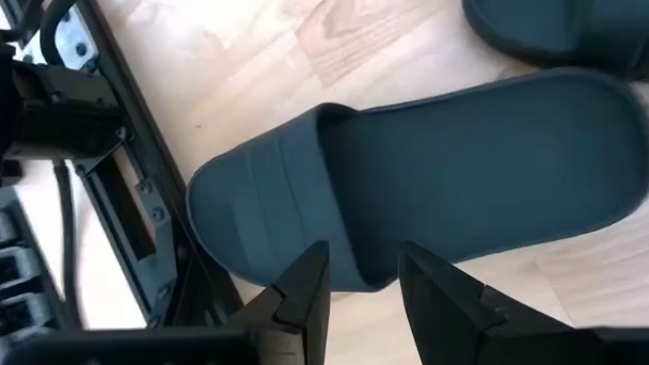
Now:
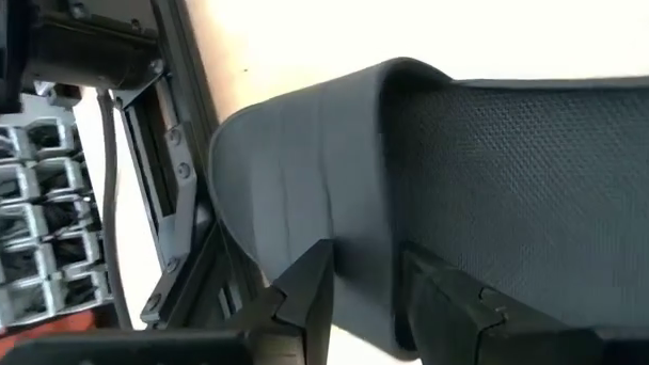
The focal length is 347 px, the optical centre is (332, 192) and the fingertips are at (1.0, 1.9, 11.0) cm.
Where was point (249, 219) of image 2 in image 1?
[236, 239]
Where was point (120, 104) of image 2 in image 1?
[82, 171]
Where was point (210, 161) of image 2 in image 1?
[188, 202]
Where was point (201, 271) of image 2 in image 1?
[188, 295]
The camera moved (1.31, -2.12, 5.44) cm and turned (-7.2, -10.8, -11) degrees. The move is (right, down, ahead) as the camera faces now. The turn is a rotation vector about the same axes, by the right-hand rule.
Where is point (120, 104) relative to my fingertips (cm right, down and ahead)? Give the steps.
Match in image 1: (82, 171)
Lens distortion: small
Corrected for the turn = (82, 171) rotated by (7.2, 10.8, 11) degrees = (177, 94)
Parallax in x = 177 - 120 = 57 px
Pixels from centre = 177 - 332 = -155 px
Depth = (focal length * move right - pixels from centre * move ahead) / parallax = (347 * 1.31 - (-155) * 5.44) / 57 = (454.57 - (-843.2)) / 57 = 1297.77 / 57 = 22.8 cm
Right of the camera ≈ -14.2 cm
Down from the camera ≈ -5.9 cm
From the fingertips = (right, down, depth) - fingertips = (-14.2, -5.9, 22.8) - (1.0, 1.9, 11.0) = (-15.2, -7.8, 11.8) cm
Would closing now pinch that exact spot? no
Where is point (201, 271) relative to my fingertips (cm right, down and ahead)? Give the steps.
Match in image 1: (188, 295)
Lens distortion: small
Corrected for the turn = (188, 295) rotated by (7.2, 10.8, 11) degrees = (251, 224)
Parallax in x = 251 - 201 = 50 px
Pixels from centre = 251 - 332 = -81 px
Depth = (focal length * move right - pixels from centre * move ahead) / parallax = (347 * 1.31 - (-81) * 5.44) / 50 = (454.57 - (-440.64)) / 50 = 895.21 / 50 = 17.9 cm
Right of the camera = (x - centre x) * depth / focal length = (201 - 332) * 17.9 / 347 = -6.8 cm
Down from the camera = (y - centre y) * depth / focal length = (271 - 192) * 17.9 / 347 = 4.1 cm
From the fingertips = (right, down, depth) - fingertips = (-6.8, 4.1, 17.9) - (1.0, 1.9, 11.0) = (-7.8, 2.2, 6.9) cm
Would closing now pinch that exact spot? no
